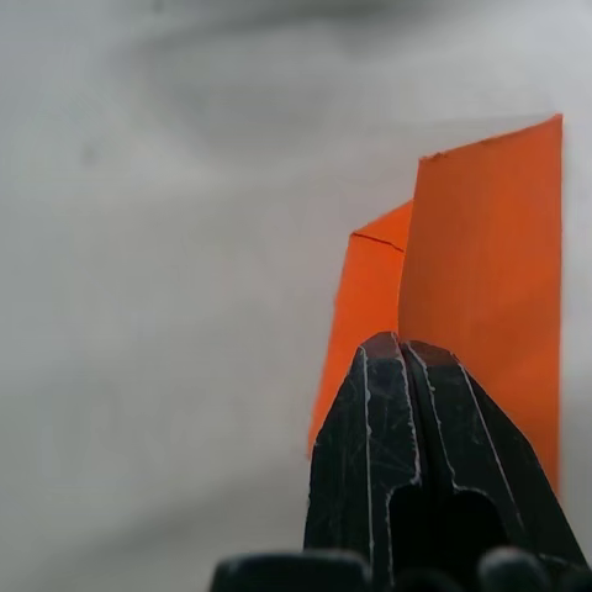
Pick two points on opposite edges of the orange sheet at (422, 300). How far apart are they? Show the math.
Physical size ~ 6.2 cm
Edges: (337, 300), (559, 302)
Apparent size = sqrt((559 - 337)**2 + (302 - 300)**2) = 222 px
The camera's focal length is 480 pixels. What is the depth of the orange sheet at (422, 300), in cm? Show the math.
Distance from the camera = focal length * physical size / apparent size = 480 * 6.2 / 222 = 13.4 cm
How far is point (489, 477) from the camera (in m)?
0.060
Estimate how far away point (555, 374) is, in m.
0.126
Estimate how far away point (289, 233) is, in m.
0.138
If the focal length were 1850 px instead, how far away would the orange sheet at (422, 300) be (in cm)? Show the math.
Distance from the camera = focal length * physical size / apparent size = 1850 * 6.2 / 222 = 51.7 cm
